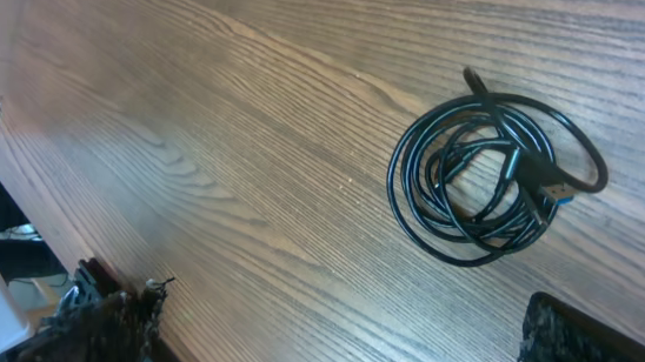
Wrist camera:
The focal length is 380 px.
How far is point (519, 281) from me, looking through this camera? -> Looks like 25.1 centimeters.
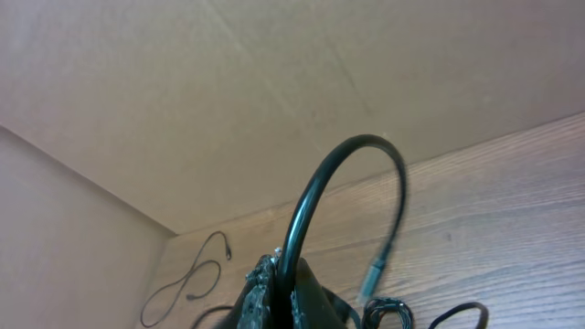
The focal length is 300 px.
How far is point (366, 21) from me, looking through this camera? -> Looks like 45.0 centimeters.
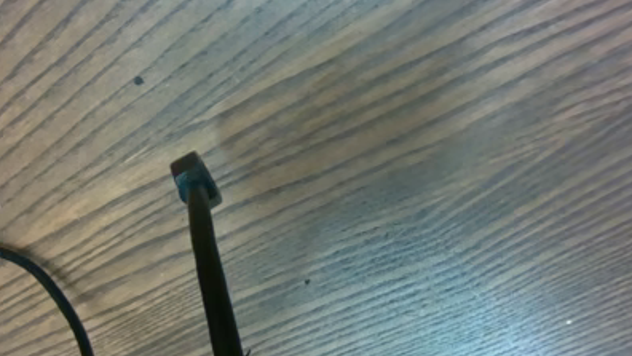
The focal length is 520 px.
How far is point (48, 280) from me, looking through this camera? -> Looks like 21.3 centimeters.
